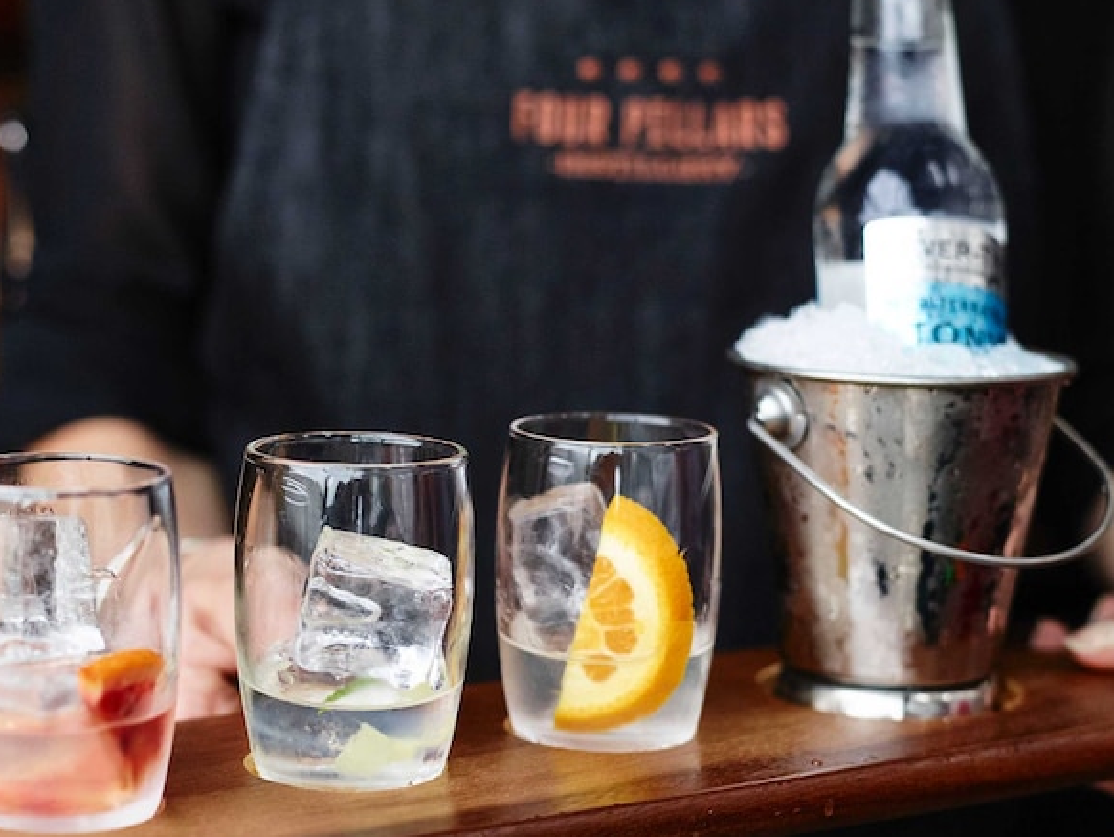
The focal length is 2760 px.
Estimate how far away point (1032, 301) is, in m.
1.029
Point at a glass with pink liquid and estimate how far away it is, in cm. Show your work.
Pixel: (52, 638)
Edge pixels: (52, 454), (56, 830)
Size in the image = sqrt((56 - 52)^2 + (830 - 454)^2) = 376 px
Real size ≈ 9.5 cm
Distance = focal length * real size / size in the image = 2760 * 9.5 / 376 = 69.7 cm
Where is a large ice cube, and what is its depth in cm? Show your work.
Pixel: (374, 610)
Edge pixels: (309, 565), (443, 659)
Size in the image = sqrt((443 - 309)^2 + (659 - 565)^2) = 164 px
Real size ≈ 4.3 cm
Distance = focal length * real size / size in the image = 2760 * 4.3 / 164 = 72.4 cm
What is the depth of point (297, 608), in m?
0.725
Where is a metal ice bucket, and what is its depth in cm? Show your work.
Pixel: (904, 529)
Edge pixels: (873, 717), (927, 380)
Size in the image = sqrt((927 - 873)^2 + (717 - 380)^2) = 341 px
Real size ≈ 10.0 cm
Distance = focal length * real size / size in the image = 2760 * 10.0 / 341 = 80.9 cm
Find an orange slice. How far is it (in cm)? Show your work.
Pixel: (628, 625)
Edge pixels: (605, 728), (651, 512)
Size in the image = sqrt((651 - 605)^2 + (728 - 512)^2) = 221 px
Real size ≈ 6.1 cm
Distance = focal length * real size / size in the image = 2760 * 6.1 / 221 = 76.2 cm
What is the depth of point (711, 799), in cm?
72.9
